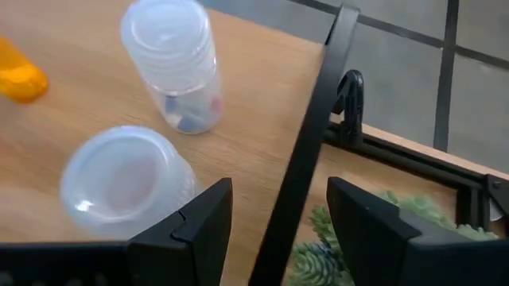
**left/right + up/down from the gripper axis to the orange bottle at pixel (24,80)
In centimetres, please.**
left 13.2 and up 4.0

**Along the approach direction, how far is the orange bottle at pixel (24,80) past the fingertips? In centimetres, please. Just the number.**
3.9

